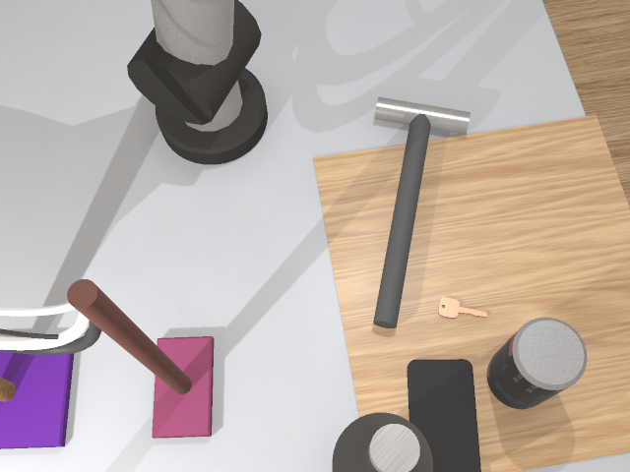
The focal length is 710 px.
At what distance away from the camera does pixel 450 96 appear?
0.871 metres

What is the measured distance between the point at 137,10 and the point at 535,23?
518 mm

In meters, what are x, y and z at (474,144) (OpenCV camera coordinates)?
(0.191, -0.110, 0.843)

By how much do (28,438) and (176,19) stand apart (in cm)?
43.8

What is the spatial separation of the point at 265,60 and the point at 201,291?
1.025ft

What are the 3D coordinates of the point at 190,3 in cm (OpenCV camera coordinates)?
(-10.6, -19.8, 60.3)

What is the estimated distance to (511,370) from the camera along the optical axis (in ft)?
2.107

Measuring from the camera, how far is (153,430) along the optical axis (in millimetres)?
715

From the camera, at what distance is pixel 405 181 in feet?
2.625

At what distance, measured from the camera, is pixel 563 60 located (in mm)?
888

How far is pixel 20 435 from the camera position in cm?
71.6

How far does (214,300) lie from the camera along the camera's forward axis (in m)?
0.780

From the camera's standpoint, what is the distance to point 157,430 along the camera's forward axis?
71.5cm

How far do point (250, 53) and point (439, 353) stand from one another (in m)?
0.377

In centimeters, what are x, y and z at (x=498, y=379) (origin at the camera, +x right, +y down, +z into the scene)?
(18.0, 14.0, 69.0)

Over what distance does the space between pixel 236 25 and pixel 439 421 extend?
45.3 cm

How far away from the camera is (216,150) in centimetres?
81.3

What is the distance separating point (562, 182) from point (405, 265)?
220 mm
